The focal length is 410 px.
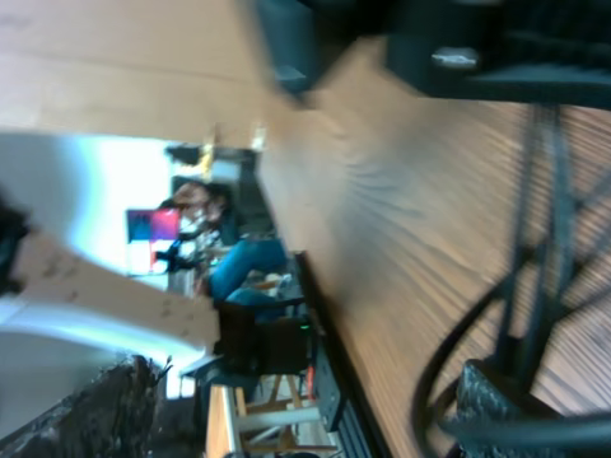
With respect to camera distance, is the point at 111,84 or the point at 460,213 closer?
the point at 460,213

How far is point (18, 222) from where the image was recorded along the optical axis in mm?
299

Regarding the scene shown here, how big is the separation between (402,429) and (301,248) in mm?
337

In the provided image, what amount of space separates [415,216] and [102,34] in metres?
0.721

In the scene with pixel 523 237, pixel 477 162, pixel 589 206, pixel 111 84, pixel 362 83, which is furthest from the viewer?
pixel 111 84

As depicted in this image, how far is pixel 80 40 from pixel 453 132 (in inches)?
29.54

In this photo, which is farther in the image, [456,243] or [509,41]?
[456,243]

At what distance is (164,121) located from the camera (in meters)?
0.874

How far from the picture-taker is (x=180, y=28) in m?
0.788

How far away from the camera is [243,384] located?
1.516 feet

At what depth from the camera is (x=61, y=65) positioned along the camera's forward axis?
76.7 cm

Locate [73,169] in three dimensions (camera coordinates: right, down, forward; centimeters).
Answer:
(-188.5, -48.1, 336.2)

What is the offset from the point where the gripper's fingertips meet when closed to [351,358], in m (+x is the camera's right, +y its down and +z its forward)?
(0.048, 0.103, 0.346)

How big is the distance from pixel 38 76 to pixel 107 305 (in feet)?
2.107

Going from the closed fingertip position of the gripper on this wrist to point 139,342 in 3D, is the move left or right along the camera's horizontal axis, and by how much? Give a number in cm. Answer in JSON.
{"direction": "left", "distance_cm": 15.0}

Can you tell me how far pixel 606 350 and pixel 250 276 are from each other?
6.856 ft

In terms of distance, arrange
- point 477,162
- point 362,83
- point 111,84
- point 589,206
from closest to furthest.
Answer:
1. point 589,206
2. point 477,162
3. point 362,83
4. point 111,84

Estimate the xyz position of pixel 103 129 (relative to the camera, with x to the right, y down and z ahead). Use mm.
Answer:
(-414, -205, 849)

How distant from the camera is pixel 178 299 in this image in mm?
402

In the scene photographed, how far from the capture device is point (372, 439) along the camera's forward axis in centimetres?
37.6

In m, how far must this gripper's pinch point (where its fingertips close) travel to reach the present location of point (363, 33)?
0.089

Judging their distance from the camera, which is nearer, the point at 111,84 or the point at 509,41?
the point at 509,41

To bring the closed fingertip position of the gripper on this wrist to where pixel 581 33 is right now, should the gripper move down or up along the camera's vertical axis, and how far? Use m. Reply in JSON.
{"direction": "up", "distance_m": 0.076}

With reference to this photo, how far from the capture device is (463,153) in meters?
0.271

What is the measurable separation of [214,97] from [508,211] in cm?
75.8

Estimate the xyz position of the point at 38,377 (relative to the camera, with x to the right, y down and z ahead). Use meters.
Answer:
(-2.314, 1.288, 3.594)

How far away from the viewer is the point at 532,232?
0.709ft
